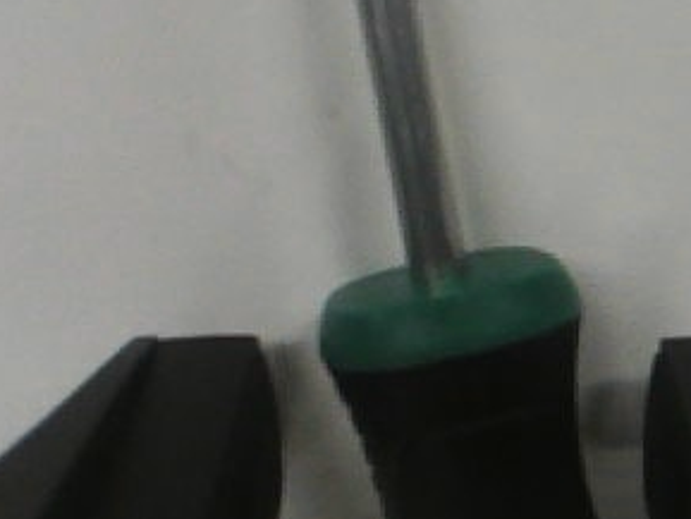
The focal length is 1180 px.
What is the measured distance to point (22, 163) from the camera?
12.8cm

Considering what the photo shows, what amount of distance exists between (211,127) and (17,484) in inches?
1.90

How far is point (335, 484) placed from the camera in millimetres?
133

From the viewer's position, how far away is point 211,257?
0.128 m

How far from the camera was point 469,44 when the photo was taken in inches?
4.91

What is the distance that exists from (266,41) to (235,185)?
0.016 metres

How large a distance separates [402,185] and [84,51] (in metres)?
0.036

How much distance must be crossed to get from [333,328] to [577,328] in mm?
24

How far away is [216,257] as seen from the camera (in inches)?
5.06

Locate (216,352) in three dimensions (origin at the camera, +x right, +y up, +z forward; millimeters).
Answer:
(-12, -8, 112)

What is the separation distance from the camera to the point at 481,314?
0.109 metres

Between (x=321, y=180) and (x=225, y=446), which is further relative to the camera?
(x=321, y=180)

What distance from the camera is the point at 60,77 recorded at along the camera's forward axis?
4.93 inches

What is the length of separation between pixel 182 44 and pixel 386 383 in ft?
0.138

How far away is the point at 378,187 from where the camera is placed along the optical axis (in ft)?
0.417

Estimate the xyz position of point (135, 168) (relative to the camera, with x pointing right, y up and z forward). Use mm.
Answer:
(-22, 10, 127)

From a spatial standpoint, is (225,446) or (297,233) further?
(297,233)

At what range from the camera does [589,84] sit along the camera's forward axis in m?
0.125

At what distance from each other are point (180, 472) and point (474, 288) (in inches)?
1.29

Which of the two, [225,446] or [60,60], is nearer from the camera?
[225,446]

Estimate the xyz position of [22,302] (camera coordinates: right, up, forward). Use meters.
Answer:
(-0.034, -0.004, 0.130)
